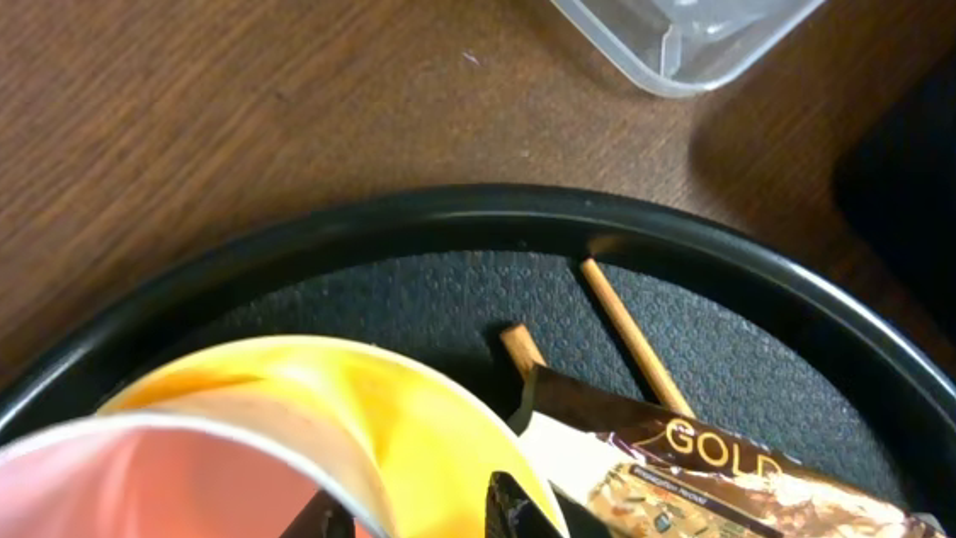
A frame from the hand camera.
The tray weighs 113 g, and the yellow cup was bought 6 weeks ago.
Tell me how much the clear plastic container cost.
I can't tell what the clear plastic container cost from the photo.
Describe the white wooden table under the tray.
The table isn't white; it is brown with a visible wood grain.
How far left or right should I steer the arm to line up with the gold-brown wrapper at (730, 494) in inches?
3 in right
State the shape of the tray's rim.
Curved, like part of a circle.
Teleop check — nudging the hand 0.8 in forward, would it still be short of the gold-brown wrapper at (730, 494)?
yep
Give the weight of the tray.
The tray weighs 113 g.
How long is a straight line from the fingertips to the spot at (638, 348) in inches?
4 in
